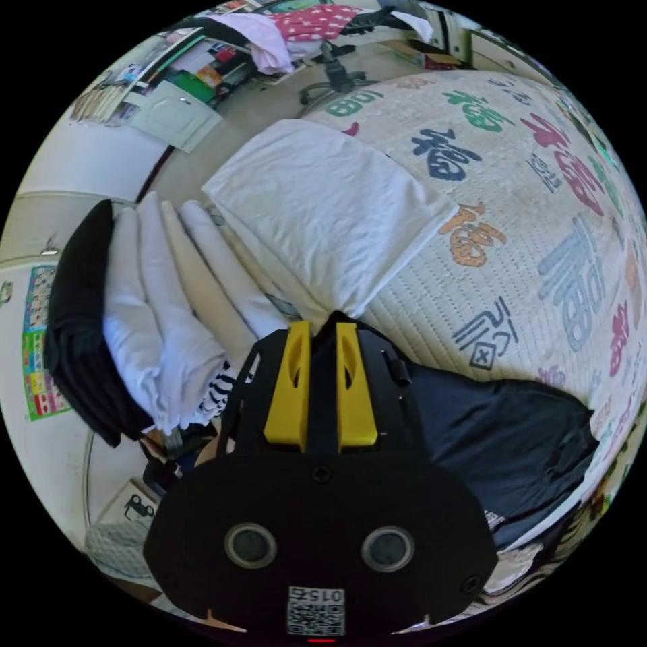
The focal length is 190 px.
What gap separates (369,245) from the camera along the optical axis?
152 mm

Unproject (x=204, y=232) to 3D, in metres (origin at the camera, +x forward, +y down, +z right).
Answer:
(0.189, -0.120, -0.148)

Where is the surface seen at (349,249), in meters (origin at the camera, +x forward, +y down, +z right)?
(0.155, -0.069, 0.021)

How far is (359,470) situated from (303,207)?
0.20 metres

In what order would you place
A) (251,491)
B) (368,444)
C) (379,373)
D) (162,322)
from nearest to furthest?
(251,491), (368,444), (379,373), (162,322)

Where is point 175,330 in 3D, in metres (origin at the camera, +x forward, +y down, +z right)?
(0.120, 0.001, -0.115)

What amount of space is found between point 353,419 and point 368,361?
31 millimetres

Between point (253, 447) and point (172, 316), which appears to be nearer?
point (253, 447)

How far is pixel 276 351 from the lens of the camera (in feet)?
0.31

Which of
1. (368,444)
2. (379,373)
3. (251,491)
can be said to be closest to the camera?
(251,491)

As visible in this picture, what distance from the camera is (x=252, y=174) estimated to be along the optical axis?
176 mm

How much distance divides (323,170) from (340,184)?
2.9cm

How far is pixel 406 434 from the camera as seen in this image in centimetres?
5.9

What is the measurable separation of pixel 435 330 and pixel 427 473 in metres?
0.14

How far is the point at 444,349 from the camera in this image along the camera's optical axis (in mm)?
152

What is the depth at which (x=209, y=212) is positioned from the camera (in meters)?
0.21

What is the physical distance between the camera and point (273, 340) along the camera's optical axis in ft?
0.34

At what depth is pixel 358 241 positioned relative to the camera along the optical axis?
0.500 ft

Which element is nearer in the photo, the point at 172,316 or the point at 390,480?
the point at 390,480

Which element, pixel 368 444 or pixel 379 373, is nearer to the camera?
pixel 368 444

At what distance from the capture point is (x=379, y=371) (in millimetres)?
84

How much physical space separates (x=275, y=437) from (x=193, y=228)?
0.852 feet
